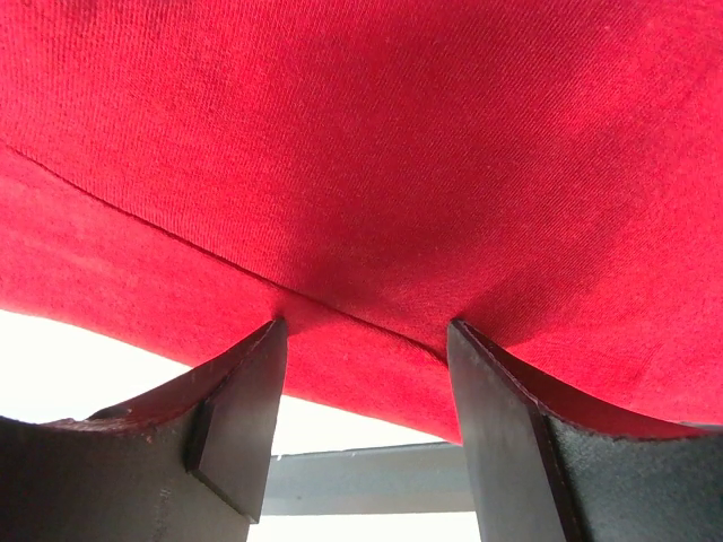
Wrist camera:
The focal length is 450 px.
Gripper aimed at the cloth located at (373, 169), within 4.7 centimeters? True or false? false
